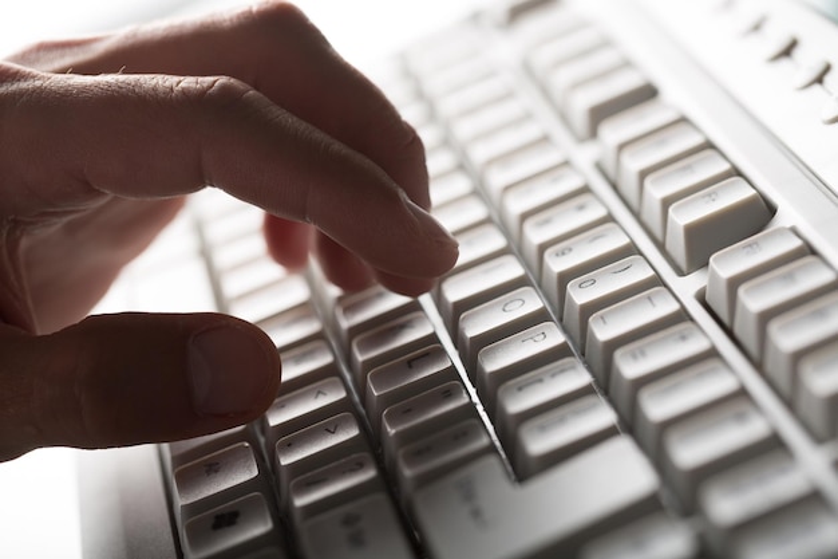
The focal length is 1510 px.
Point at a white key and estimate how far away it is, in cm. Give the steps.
Location: (712, 444)
Opposite edges: (664, 475), (762, 414)
Apparent size = √((762 - 664)² + (475 - 414)²) = 115 px
True size ≈ 1.6 cm
Distance from the camera = focal length × true size / apparent size = 1510 × 1.6 / 115 = 21.0 cm
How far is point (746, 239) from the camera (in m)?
0.239
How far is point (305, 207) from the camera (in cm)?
25.8
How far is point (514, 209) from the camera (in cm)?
26.9
